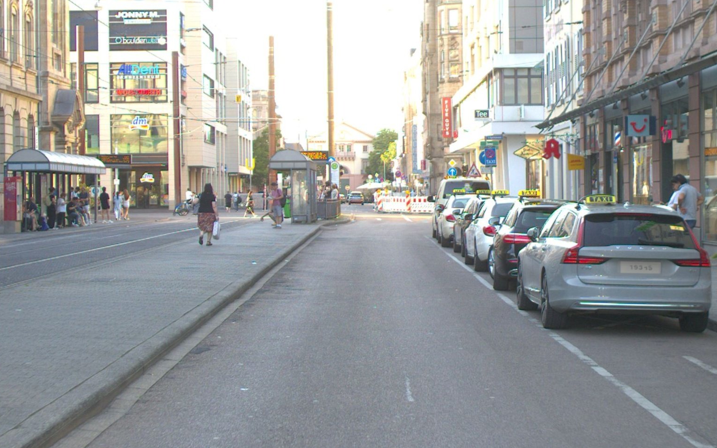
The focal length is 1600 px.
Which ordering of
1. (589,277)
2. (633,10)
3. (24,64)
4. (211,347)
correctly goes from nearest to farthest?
(211,347)
(589,277)
(633,10)
(24,64)

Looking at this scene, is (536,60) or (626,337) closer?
(626,337)

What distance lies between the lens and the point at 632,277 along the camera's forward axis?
57.2ft

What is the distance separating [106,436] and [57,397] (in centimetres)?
84

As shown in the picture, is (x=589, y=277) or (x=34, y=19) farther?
(x=34, y=19)

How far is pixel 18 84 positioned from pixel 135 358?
62.4 metres

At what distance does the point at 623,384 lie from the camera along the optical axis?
1329 centimetres

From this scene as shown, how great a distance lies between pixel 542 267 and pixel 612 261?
119 inches

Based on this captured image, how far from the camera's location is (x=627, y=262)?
57.2 ft

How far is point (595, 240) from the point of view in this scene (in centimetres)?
1755

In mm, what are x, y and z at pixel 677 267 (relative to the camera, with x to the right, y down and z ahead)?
(3474, 466, 17404)

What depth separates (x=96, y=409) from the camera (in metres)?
10.6

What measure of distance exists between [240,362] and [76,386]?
320cm

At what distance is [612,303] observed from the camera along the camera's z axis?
57.2 feet

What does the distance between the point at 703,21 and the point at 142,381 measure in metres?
24.4

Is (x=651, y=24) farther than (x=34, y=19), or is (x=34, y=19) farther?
(x=34, y=19)

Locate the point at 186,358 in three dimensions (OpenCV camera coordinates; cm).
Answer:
(-157, 122, 1469)

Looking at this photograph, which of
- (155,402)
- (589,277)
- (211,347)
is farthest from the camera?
(589,277)

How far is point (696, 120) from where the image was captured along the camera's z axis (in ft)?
115

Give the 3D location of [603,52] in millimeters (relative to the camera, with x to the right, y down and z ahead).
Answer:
(7753, -5388, 50438)

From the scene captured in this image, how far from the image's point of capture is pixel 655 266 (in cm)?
1741

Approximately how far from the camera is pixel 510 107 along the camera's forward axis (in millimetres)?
77908

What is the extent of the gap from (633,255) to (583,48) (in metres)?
38.4
